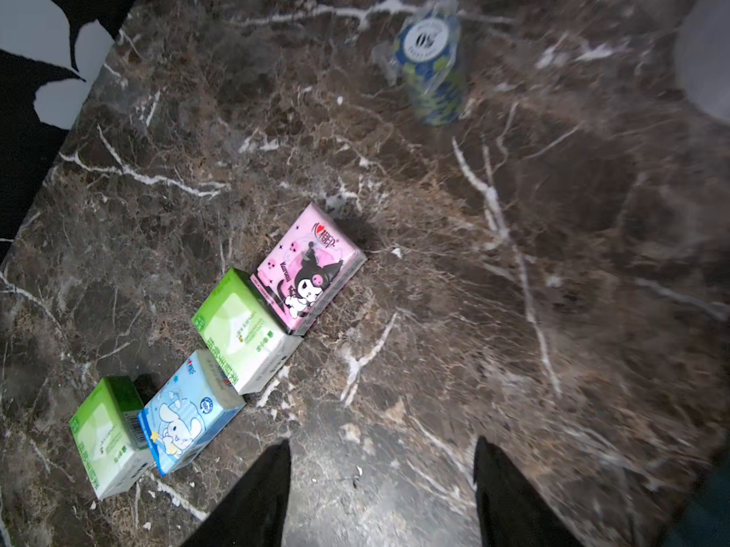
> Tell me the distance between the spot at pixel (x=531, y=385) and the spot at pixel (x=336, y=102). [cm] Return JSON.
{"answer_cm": 24.8}
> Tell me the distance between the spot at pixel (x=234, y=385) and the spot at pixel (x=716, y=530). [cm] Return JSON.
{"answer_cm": 27.5}
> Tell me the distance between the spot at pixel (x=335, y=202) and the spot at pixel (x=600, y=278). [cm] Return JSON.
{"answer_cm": 18.5}
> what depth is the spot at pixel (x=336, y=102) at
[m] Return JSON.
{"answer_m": 0.264}
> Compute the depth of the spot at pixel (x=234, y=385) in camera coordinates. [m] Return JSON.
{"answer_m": 0.218}
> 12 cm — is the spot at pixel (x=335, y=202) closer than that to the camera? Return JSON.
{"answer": false}
